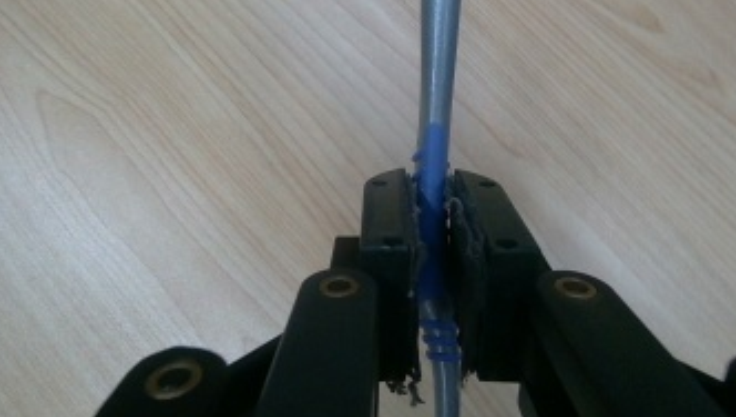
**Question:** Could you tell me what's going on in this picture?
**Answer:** A black two-jawed gripper is closed around, or nearly around, a slim, pen-like object with a grey body and a blue section. Behind it is a pale surface with a wood-grain pattern. The inner faces of the jaws look worn, with frayed dark material along their edges.

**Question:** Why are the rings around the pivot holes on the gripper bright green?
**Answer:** They aren't green; they're a brassy colour.

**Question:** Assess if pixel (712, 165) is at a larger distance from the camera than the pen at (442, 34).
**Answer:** yes

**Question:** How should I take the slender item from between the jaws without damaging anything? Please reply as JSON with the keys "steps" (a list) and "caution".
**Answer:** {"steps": ["Support the slender item with one hand", "Open the jaws slowly", "Lift the item straight out once it is free"], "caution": "Keep fingers out from between the jaws and don't pull while they are gripping."}

